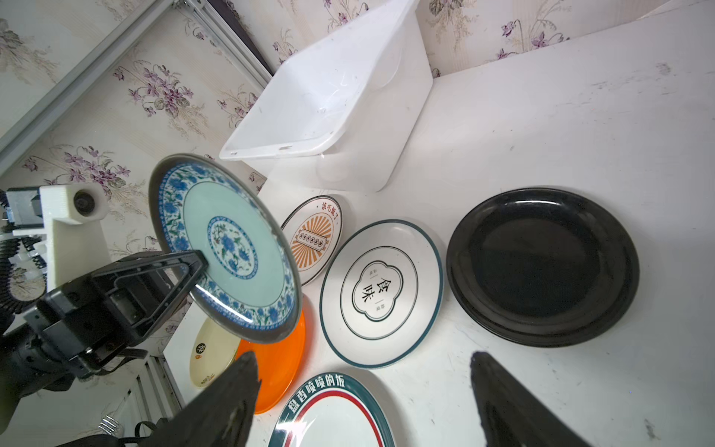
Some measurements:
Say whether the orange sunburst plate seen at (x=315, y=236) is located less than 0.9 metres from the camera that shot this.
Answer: Yes.
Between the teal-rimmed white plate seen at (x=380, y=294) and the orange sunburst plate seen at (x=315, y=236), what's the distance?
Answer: About 0.183 metres.
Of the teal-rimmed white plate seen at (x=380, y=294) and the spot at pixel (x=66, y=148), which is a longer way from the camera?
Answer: The spot at pixel (x=66, y=148).
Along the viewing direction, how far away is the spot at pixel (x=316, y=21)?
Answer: About 0.576 metres.
